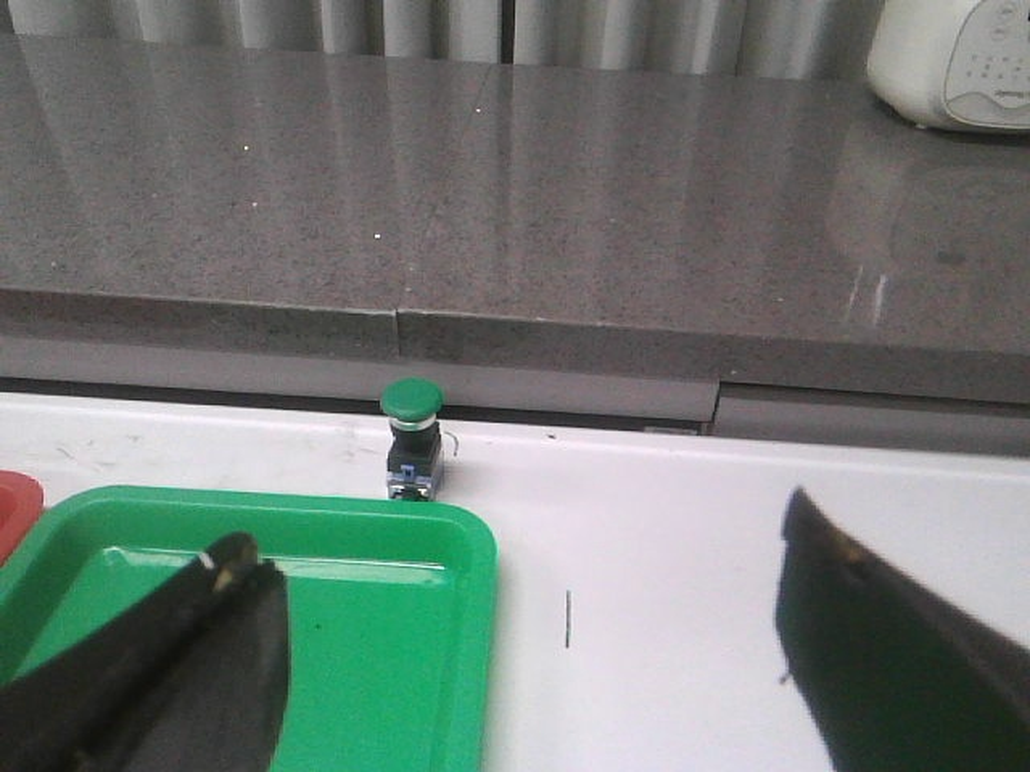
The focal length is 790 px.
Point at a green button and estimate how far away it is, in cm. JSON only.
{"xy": [409, 401], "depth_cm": 48.1}
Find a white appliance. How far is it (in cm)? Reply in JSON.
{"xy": [950, 60], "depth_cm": 78.8}
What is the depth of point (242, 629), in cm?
10.1
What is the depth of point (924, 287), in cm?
58.1
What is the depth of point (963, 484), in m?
0.543
